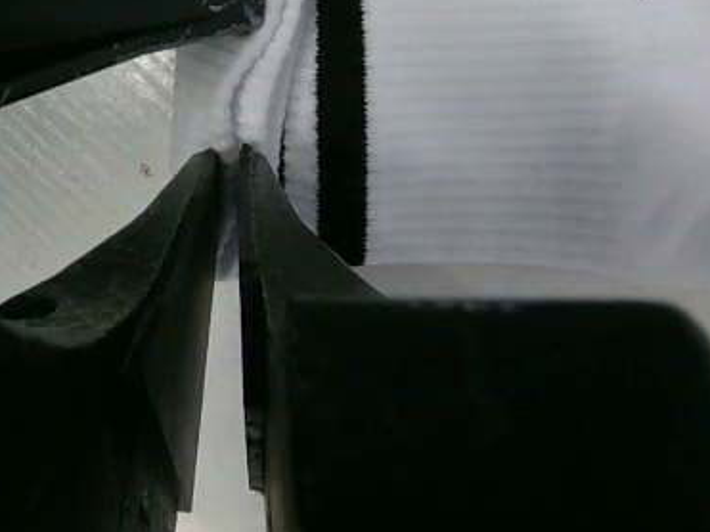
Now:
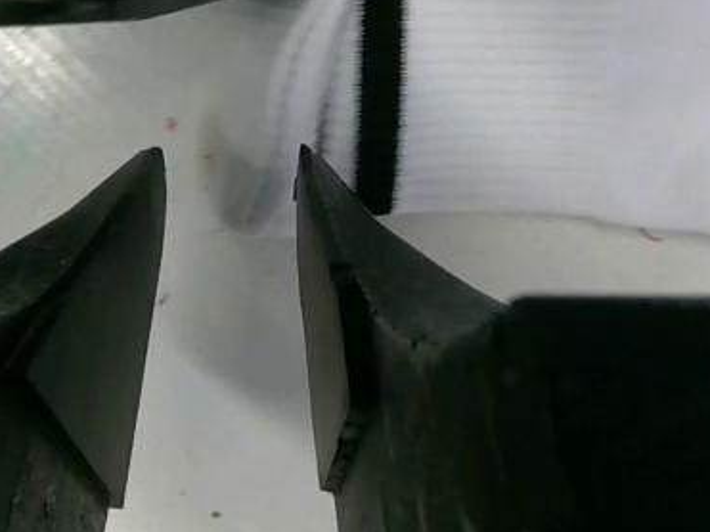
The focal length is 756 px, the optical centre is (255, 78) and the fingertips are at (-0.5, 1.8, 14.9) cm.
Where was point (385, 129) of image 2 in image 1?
[350, 174]
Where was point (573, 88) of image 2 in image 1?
[570, 125]
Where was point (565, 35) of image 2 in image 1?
[559, 64]
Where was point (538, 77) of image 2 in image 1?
[528, 113]
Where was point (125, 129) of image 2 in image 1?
[100, 176]
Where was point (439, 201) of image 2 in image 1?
[416, 252]
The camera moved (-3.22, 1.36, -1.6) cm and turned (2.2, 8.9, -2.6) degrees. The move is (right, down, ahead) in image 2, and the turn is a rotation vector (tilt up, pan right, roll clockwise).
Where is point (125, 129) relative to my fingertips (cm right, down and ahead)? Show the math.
In image 1: (100, 176)
Lens distortion: small
Corrected for the turn = (100, 176) rotated by (-2.2, -8.9, 2.6) degrees = (-34, 201)
Shift in x = -34 - 125 = -159 px
Pixels from centre = -34 - 255 = -289 px
Depth = (focal length × move right - pixels from centre × move ahead) / shift = (756 × (-3.22) - (-289) × (-1.6)) / (-159) = (-2434.32 - 462.4) / (-159) = -2896.72 / (-159) = 18.2 cm
Right of the camera = (x - centre x) × depth / focal length = (125 - 255) × 18.2 / 756 = -3.1 cm
Down from the camera = (y - centre y) × depth / focal length = (129 - 78) × 18.2 / 756 = 1.2 cm
From the fingertips = (right, down, depth) - fingertips = (-3.1, 1.2, 18.2) - (-0.5, 1.8, 14.9) = (-2.6, -0.6, 3.3) cm
If I closed now, would that point be between the fingertips? no
